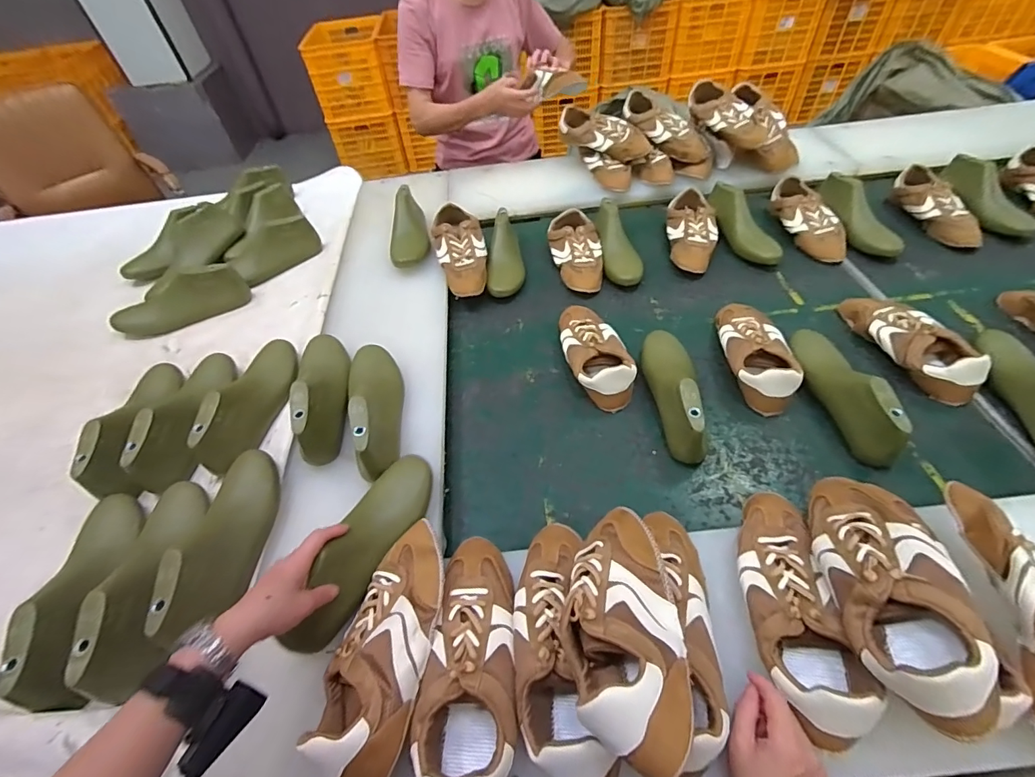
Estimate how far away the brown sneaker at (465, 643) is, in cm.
47.3
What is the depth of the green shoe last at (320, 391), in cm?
71.3
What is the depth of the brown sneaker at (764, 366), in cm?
76.2
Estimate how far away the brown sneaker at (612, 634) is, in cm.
43.5
